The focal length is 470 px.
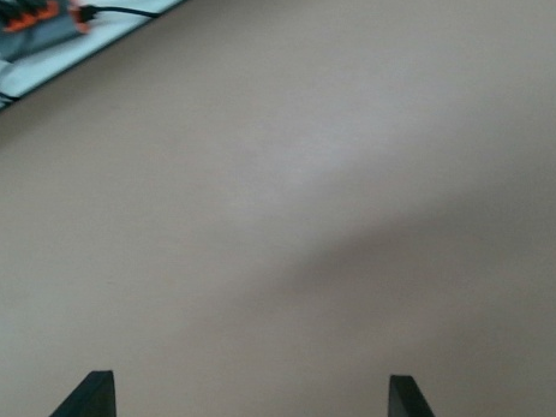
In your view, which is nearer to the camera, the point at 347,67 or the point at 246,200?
the point at 347,67

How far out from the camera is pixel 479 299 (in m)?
0.457

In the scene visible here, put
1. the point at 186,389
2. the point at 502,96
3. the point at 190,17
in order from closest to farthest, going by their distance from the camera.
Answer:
the point at 502,96
the point at 190,17
the point at 186,389

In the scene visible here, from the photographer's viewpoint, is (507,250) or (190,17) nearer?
(507,250)

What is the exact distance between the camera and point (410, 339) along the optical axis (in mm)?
472

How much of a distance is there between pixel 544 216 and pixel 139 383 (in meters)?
0.464

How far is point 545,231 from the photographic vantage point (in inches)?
17.37

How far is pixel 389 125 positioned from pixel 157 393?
0.387m

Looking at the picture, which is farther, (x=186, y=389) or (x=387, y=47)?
(x=186, y=389)

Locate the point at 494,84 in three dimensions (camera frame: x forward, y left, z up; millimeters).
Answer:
(437, -206, 118)

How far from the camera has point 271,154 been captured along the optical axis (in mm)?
478

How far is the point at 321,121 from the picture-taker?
46.7cm

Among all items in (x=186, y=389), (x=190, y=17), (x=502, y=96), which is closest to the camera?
(x=502, y=96)

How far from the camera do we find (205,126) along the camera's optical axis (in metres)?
0.487

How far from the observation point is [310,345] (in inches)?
19.29

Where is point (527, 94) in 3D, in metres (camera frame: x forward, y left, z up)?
(0.433, -0.236, 0.108)

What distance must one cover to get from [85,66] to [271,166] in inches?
9.01

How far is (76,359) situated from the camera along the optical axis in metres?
0.537

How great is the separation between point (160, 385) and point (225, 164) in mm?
260

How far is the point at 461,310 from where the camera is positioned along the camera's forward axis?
46.1 centimetres

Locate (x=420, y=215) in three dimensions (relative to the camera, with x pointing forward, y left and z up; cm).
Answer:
(45.9, -14.2, -0.7)

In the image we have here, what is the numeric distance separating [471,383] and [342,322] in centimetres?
14.4

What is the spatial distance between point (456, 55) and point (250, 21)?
20.5cm
